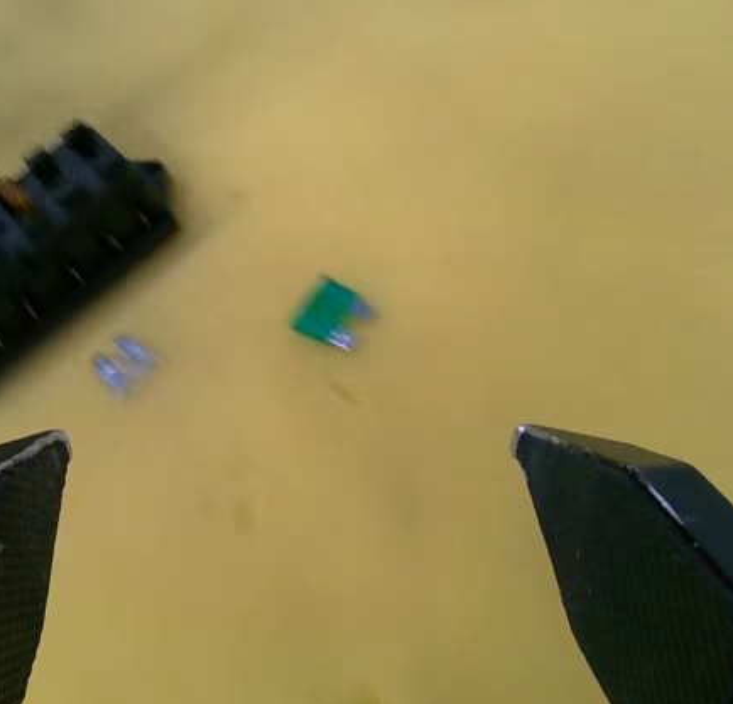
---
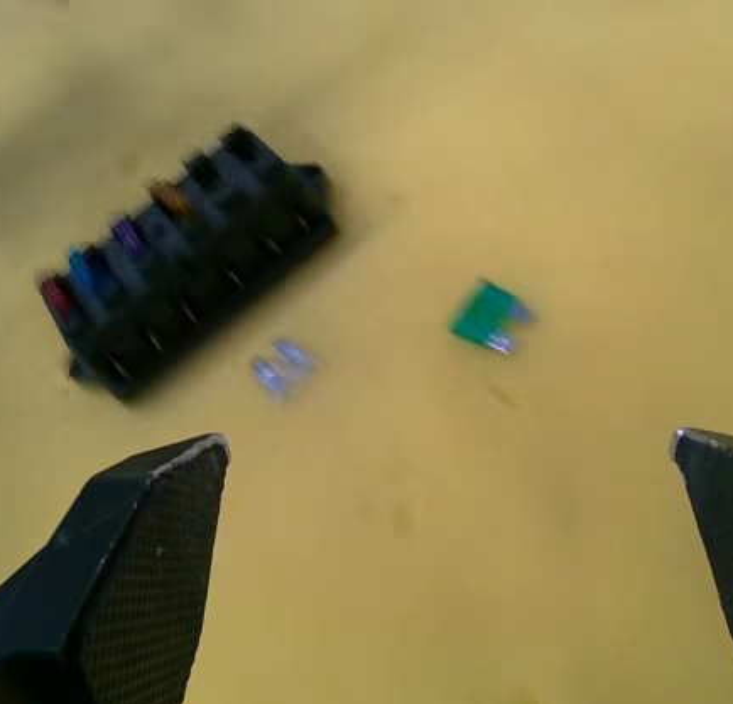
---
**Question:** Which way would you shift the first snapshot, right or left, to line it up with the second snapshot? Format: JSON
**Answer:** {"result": "right"}

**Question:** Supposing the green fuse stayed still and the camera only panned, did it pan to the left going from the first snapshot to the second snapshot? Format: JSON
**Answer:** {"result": "yes"}

